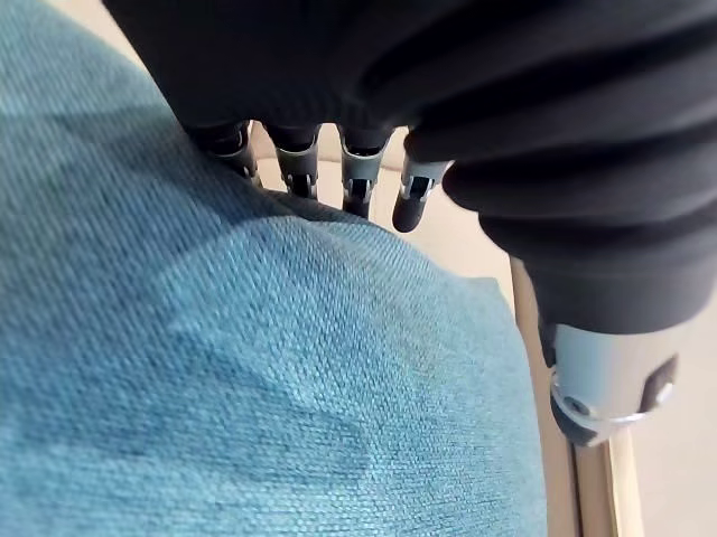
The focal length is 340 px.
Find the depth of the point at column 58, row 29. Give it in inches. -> Somewhere near 3.6 in.
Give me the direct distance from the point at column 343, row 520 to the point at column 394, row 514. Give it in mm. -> Around 22 mm.
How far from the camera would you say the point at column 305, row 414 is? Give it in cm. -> I'd say 10.8 cm.
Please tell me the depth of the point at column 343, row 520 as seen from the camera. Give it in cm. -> The camera is 11.6 cm from the point at column 343, row 520.
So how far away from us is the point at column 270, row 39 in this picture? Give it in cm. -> 6.1 cm.
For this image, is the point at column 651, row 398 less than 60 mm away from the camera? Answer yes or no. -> No
